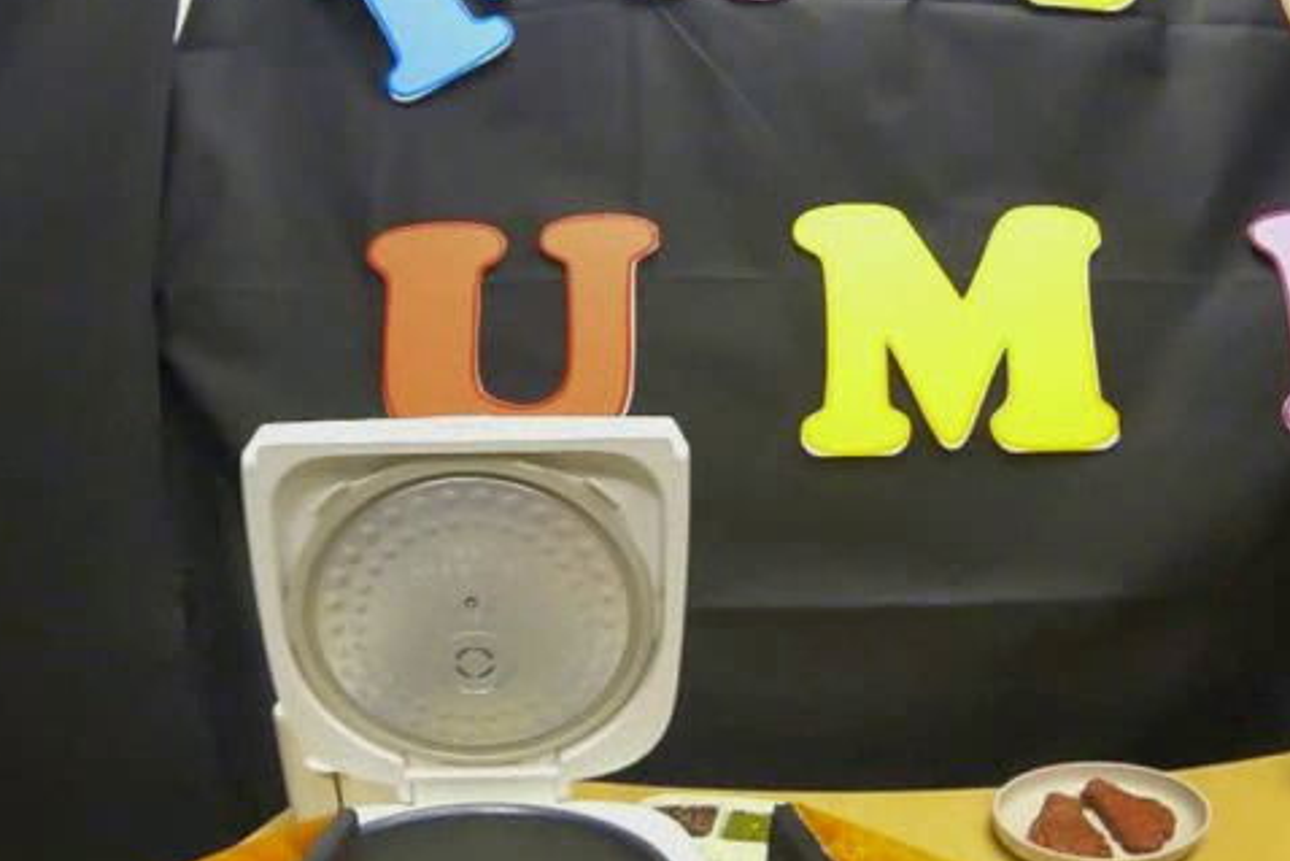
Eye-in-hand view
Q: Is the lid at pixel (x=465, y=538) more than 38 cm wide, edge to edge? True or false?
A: False
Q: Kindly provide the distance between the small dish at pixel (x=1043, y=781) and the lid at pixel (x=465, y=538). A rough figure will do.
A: 59 cm
